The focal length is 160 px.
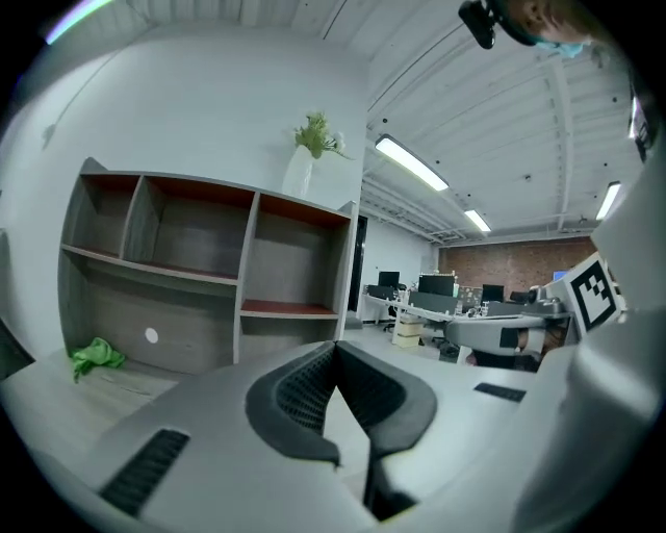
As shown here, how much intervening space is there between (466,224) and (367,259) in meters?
2.686

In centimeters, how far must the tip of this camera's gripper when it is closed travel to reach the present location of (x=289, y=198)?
33.7

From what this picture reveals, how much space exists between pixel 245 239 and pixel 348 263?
25.8 cm

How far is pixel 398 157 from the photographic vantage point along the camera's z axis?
4.583 ft

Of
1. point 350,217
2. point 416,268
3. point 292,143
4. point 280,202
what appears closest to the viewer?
point 280,202

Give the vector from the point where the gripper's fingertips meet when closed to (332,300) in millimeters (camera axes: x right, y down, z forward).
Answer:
(-12, 42, 339)

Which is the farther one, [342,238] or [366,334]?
[366,334]

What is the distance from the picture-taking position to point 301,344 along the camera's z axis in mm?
484

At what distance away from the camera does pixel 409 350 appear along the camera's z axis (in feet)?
7.614

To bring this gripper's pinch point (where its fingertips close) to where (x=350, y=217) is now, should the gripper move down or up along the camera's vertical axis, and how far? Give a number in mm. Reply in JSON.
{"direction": "up", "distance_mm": 191}

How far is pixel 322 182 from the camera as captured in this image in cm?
51.9

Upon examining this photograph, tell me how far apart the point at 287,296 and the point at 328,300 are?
12.6cm

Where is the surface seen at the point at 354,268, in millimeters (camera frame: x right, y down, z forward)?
(483, 14, 3640)

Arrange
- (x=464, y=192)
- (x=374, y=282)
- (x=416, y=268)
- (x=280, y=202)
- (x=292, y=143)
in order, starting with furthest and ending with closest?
(x=416, y=268) > (x=374, y=282) > (x=464, y=192) > (x=292, y=143) > (x=280, y=202)

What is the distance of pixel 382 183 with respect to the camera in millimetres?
2489

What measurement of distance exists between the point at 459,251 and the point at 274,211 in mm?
5220

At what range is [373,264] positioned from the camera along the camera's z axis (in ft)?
11.702

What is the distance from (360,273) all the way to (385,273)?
0.576 meters

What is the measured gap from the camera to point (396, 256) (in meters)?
3.824

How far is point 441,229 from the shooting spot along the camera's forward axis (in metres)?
3.622

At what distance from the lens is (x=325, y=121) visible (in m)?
0.371

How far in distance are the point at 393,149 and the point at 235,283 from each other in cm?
177.2

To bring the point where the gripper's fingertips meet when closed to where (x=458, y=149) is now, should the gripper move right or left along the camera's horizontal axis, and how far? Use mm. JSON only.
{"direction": "right", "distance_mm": 1565}

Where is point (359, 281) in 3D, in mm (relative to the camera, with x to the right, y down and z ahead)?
(582, 319, 3494)

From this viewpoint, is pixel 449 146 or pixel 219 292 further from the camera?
pixel 449 146

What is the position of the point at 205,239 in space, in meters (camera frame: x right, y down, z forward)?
(-0.361, -0.078, 0.367)

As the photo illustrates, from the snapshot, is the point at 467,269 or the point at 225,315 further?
the point at 467,269
